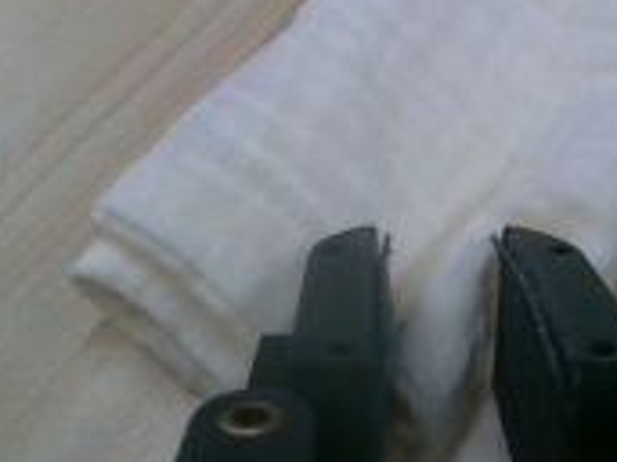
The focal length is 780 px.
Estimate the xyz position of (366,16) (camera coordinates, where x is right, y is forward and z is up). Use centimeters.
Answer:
(1.0, 13.0, 3.6)

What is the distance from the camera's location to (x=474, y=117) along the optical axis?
122mm

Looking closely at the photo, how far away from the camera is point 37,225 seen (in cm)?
12.9

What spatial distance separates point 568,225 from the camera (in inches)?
4.08

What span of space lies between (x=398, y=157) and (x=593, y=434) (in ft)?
0.176

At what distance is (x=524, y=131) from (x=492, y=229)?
0.93 inches

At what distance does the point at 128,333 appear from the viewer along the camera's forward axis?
0.117 meters

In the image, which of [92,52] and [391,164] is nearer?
[391,164]

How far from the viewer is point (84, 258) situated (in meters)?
0.107

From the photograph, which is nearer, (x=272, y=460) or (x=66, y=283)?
(x=272, y=460)

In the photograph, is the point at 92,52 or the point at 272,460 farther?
the point at 92,52

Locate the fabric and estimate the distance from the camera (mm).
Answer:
(503, 84), 129 mm

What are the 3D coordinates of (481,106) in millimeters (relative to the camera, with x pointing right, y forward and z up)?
(28, 124, 20)

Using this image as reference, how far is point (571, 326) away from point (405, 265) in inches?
1.14

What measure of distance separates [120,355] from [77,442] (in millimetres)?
14

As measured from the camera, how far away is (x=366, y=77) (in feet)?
0.394

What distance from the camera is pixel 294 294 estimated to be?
95 mm

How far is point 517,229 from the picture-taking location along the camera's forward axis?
0.312ft
